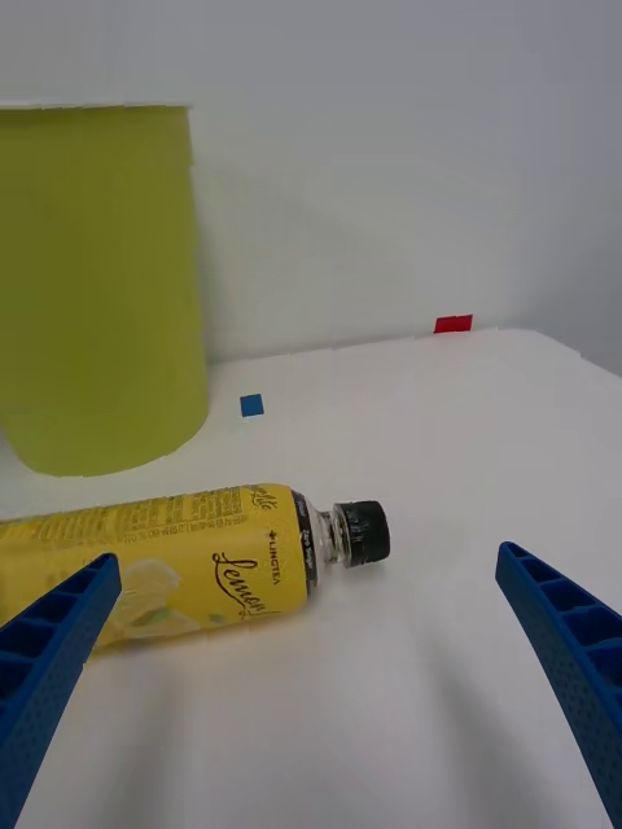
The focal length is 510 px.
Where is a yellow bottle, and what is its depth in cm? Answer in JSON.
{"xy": [175, 565], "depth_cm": 21.5}
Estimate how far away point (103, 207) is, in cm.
28.1
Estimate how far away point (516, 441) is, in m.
0.38
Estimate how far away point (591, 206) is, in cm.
53.4
